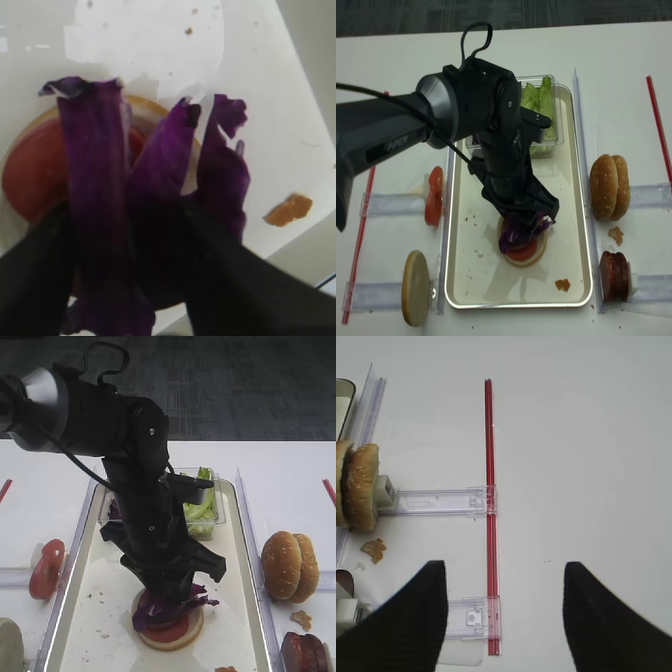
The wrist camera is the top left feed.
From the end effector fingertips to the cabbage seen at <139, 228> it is 0.006 meters.
